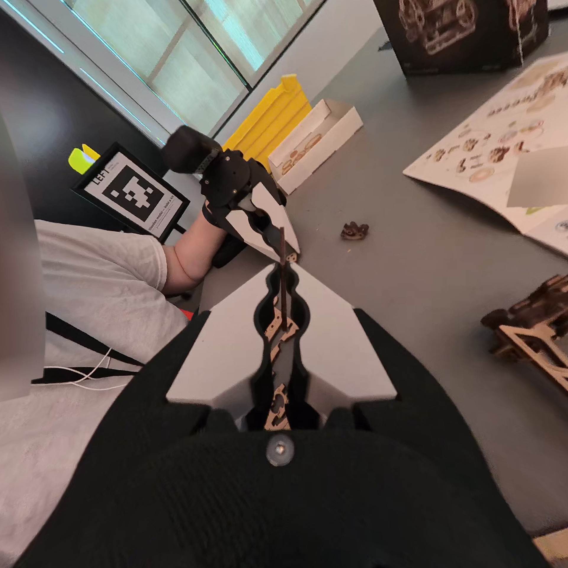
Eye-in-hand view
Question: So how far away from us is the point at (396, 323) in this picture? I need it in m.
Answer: approx. 0.184 meters

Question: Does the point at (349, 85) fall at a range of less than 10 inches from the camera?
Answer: no

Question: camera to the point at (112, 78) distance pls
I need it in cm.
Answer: approx. 216.9 centimeters

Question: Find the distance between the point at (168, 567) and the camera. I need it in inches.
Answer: approx. 1.4 inches

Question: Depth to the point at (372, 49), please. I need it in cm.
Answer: approx. 55.8 centimeters

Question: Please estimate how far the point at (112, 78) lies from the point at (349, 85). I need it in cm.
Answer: approx. 275.3 centimeters

